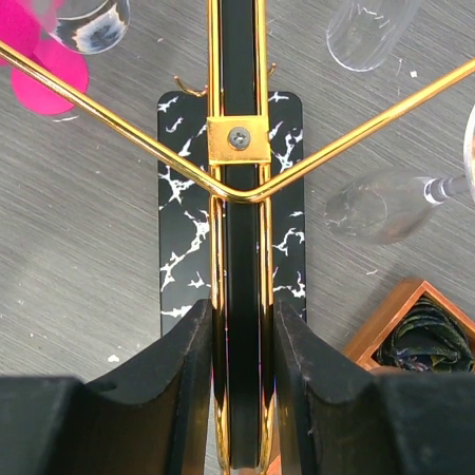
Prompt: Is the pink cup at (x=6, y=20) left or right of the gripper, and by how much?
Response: 15.8 cm left

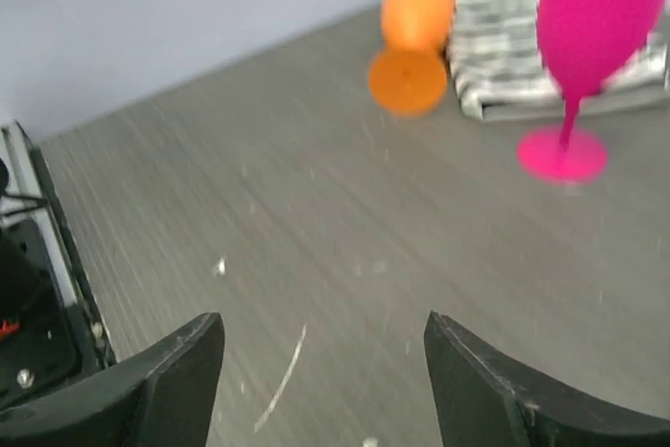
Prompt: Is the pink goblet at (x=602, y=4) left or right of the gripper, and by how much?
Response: 17.2 cm right

